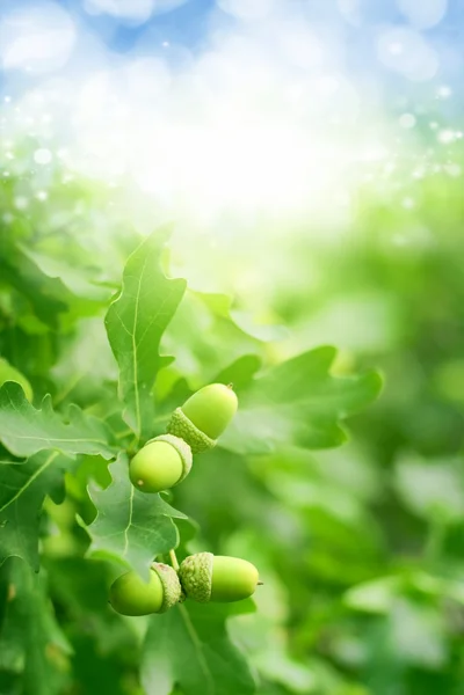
Q1. Distance of the acorn cap at (x=189, y=432) from the lens?
A1. 414 millimeters

Q2. Find the depth of the lobed leaf at (x=143, y=329).
A2. 436 millimeters

Q3. The acorn cap at (x=189, y=432) to the lobed leaf at (x=143, y=329), how far?
A3. 43 millimeters

Q4. If I'm looking through this camera, how far away is the spot at pixel (x=180, y=336)?
A4. 524 millimeters

Q5. Compute the depth of the spot at pixel (x=116, y=238) in camera coordinates.
A5. 558 millimeters

